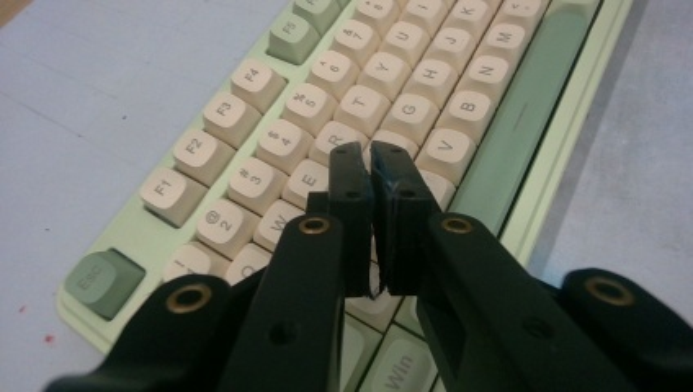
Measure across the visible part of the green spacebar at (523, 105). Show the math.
True size ≈ 1.7 cm
Edge pixels: (505, 97), (549, 118)
Size in pixels = sqrt((549 - 505)^2 + (118 - 97)^2) = 49 px
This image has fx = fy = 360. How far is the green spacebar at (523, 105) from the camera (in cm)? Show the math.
Distance = focal length * true size / size in pixels = 360 * 1.7 / 49 = 12.5 cm
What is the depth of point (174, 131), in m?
0.193
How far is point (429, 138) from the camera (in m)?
0.131
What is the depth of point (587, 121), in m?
0.151
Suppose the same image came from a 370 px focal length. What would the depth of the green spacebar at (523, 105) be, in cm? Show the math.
Distance = focal length * true size / size in pixels = 370 * 1.7 / 49 = 12.8 cm
